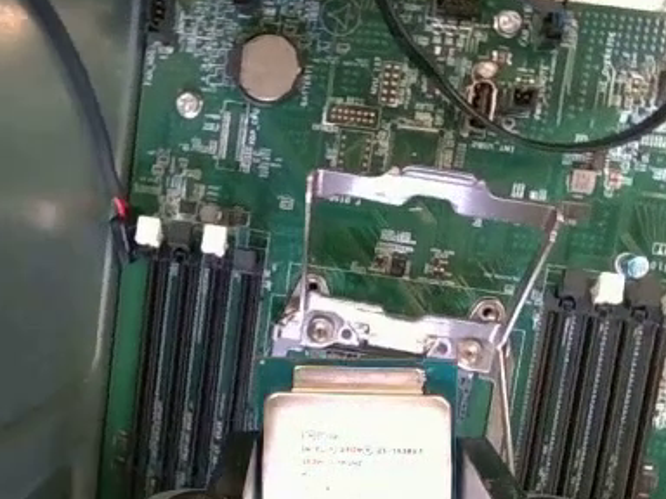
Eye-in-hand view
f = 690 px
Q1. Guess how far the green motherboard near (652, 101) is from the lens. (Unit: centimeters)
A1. 20.9 cm or so.

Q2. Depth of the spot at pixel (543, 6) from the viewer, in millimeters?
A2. Roughly 178 mm.

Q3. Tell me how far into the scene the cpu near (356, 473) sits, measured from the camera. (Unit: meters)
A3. Estimated at 0.140 m.

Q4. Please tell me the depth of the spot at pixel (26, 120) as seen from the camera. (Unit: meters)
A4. Its depth is about 0.157 m.

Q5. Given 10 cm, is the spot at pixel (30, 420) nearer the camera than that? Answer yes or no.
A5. no

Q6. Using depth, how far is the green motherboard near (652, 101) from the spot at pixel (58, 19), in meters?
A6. roughly 0.169 m

